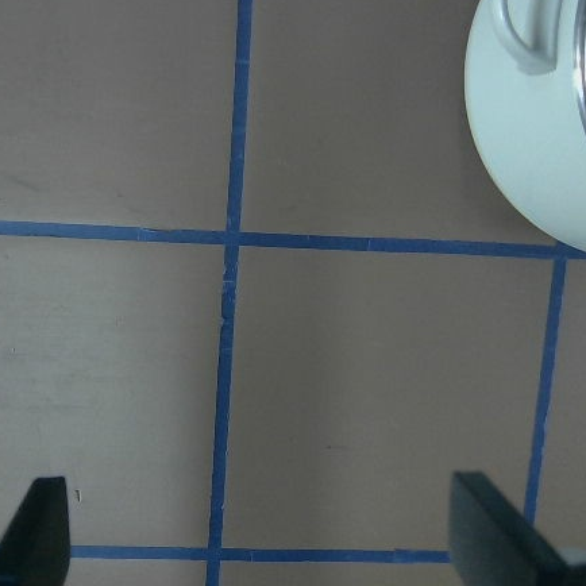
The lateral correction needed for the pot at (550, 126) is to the right.
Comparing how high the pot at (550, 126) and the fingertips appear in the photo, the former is higher.
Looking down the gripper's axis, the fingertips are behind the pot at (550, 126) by 17.7 centimetres.
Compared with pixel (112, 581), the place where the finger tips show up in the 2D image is higher.
